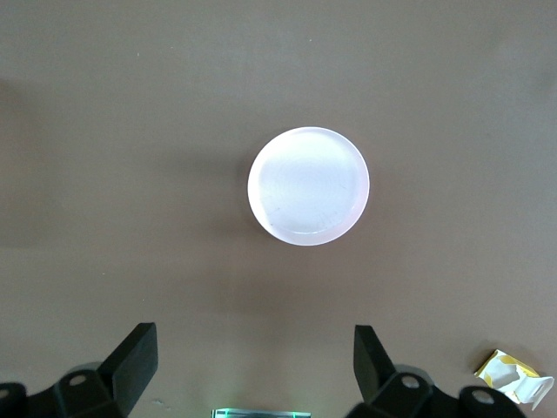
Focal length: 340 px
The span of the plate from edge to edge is 18.3 cm.
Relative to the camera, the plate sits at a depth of 51.8 cm.
